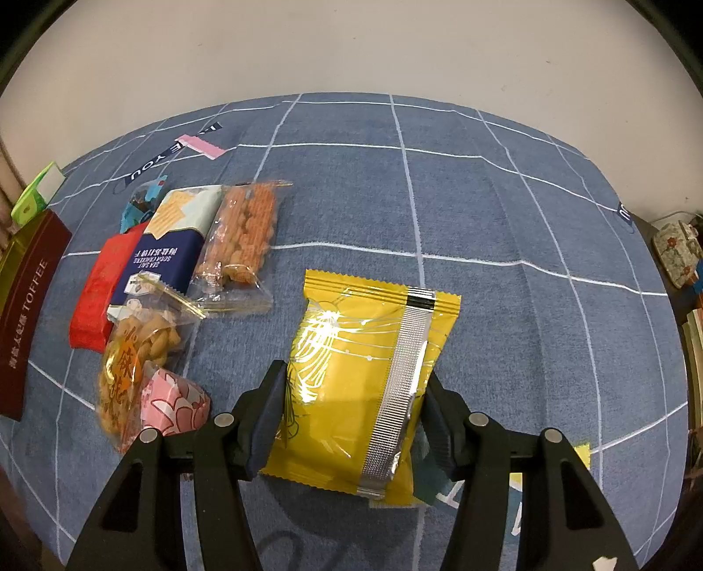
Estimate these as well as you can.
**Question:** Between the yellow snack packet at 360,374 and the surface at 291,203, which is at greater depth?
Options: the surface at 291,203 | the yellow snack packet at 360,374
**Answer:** the surface at 291,203

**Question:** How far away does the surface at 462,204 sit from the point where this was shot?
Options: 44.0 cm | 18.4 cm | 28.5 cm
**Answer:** 18.4 cm

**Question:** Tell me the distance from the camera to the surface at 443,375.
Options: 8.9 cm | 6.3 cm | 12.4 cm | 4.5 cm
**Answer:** 12.4 cm

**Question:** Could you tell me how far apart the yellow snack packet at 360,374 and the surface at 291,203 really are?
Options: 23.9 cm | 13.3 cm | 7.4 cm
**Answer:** 13.3 cm

